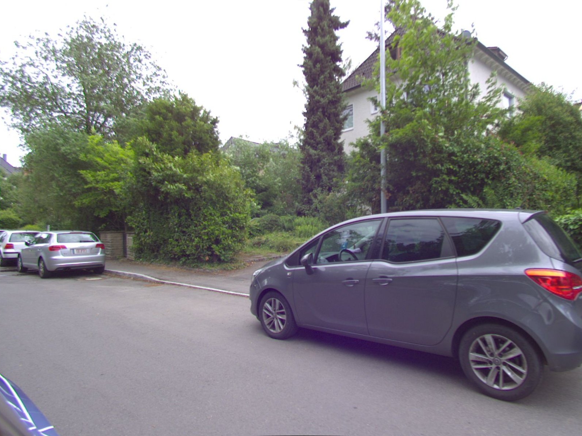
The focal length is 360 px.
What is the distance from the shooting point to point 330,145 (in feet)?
59.5

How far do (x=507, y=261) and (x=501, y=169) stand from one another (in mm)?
4191

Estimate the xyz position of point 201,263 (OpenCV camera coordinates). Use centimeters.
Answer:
(-282, 142, 1159)

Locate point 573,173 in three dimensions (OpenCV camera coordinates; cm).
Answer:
(696, -106, 871)

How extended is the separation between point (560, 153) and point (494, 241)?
31.1 feet

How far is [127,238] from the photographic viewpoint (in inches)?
655

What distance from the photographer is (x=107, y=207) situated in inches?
661

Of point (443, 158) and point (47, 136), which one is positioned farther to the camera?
point (47, 136)

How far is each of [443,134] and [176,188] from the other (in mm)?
7550

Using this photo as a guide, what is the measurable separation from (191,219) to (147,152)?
8.08 ft

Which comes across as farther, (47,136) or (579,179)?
(47,136)

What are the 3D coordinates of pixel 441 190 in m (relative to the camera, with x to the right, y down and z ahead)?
(3.35, -0.60, 7.96)

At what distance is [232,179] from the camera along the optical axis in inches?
442

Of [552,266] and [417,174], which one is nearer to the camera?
[552,266]

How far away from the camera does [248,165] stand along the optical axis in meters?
24.2

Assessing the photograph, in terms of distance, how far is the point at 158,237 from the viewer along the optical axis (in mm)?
13108

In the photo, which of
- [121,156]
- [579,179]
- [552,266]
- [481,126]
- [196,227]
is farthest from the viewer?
[121,156]

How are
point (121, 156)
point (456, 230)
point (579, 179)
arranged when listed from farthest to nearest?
point (121, 156) > point (579, 179) > point (456, 230)

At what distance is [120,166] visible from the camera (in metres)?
16.8

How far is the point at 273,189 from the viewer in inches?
910

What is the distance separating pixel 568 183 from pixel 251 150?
17.9 meters

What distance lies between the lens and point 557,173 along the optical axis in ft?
26.0

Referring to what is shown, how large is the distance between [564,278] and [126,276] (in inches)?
445
